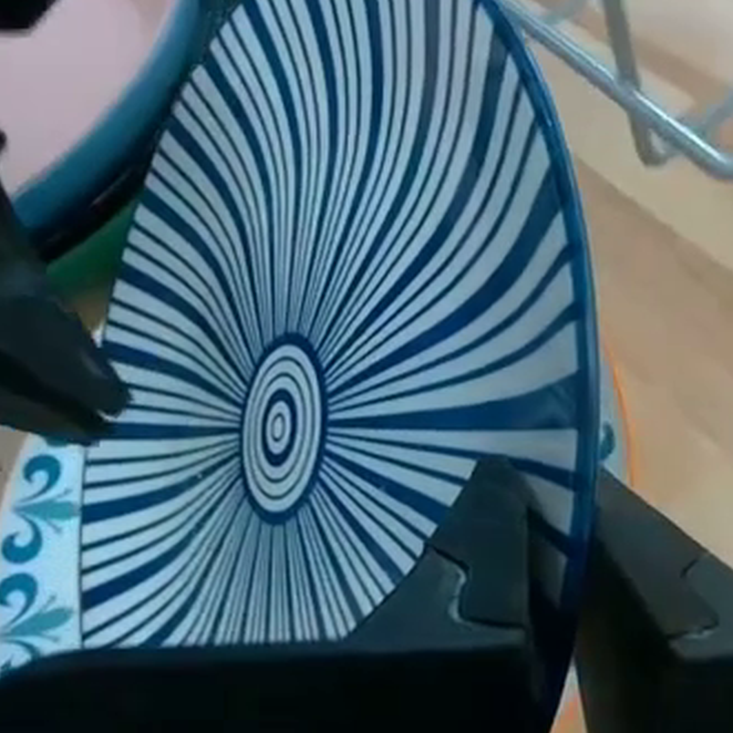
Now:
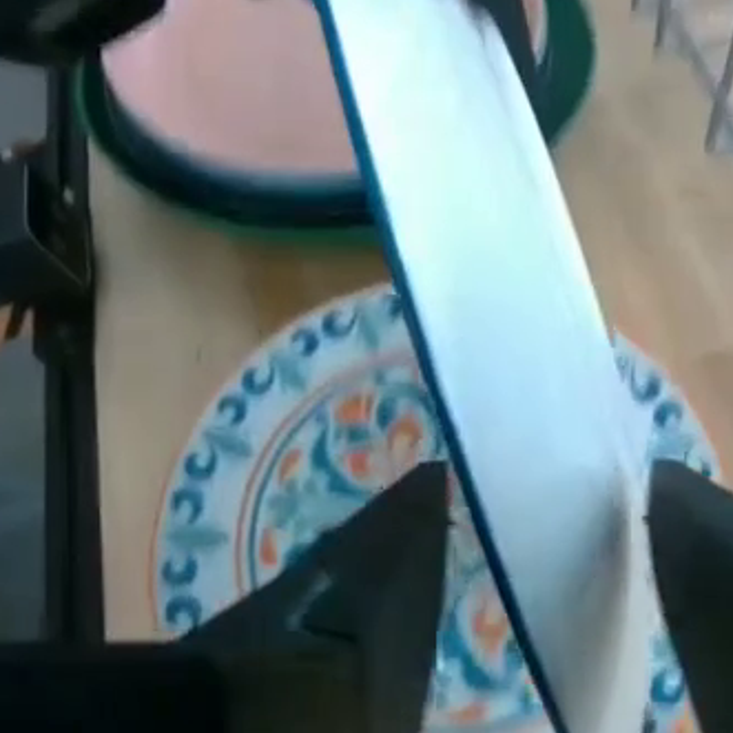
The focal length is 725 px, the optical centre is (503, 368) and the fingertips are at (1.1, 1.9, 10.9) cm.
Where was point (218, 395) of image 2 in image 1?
[16, 468]
